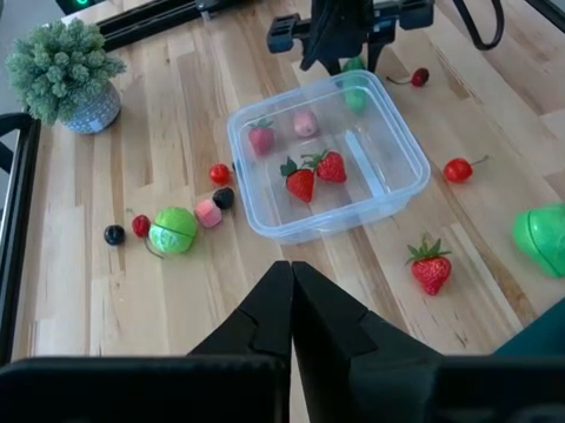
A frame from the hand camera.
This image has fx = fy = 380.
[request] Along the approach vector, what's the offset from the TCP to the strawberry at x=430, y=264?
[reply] About 19.8 centimeters.
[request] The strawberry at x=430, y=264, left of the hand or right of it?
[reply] Going by the photo, right.
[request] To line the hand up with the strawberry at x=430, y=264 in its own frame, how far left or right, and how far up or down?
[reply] The gripper should go 13.4 centimeters to the right and 9.7 centimeters down.
